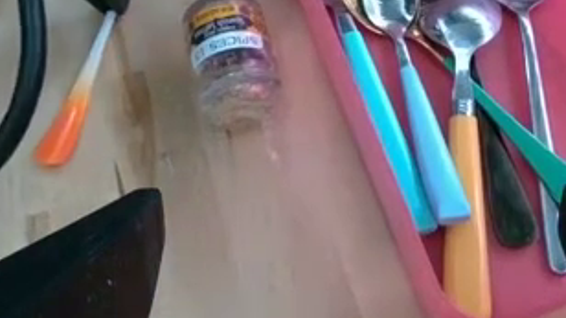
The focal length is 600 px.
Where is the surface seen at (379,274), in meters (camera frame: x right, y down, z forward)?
(0.042, 0.049, 0.259)

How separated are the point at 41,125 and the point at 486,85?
8.82 inches

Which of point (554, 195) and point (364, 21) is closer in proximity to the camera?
point (554, 195)

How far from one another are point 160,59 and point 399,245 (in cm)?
15.8

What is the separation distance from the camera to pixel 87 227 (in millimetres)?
90

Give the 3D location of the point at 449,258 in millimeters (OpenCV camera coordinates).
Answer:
(70, 41, 249)

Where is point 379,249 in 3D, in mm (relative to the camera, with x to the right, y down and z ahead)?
(43, 39, 264)

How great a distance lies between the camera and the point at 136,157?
0.293m

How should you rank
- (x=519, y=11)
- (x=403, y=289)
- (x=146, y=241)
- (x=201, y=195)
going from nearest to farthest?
(x=146, y=241) → (x=403, y=289) → (x=201, y=195) → (x=519, y=11)

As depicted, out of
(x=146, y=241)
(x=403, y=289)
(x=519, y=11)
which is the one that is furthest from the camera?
(x=519, y=11)

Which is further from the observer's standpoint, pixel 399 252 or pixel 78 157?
pixel 78 157

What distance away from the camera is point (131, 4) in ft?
1.110

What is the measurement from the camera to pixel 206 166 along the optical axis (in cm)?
28.9

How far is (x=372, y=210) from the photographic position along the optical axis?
272 mm

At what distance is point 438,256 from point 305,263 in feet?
0.187

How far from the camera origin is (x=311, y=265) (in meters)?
0.263

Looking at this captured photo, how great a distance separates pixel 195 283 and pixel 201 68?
3.74 inches

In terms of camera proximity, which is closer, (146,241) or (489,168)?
(146,241)

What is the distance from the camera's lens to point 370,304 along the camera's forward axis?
253 millimetres

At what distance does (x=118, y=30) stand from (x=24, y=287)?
27.9 centimetres

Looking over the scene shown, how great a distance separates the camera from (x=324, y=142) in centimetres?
28.9

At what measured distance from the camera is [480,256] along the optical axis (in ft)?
0.808

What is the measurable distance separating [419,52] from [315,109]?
0.209 feet
